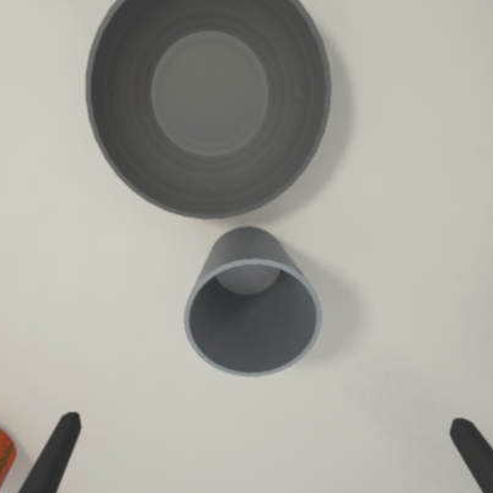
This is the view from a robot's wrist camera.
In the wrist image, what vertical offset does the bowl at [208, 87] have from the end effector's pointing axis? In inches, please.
2.5 inches up relative to the gripper axis.
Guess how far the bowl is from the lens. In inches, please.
That's 11.1 inches.
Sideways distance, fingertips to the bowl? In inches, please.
Roughly 0.8 inches to the left for the bowl.
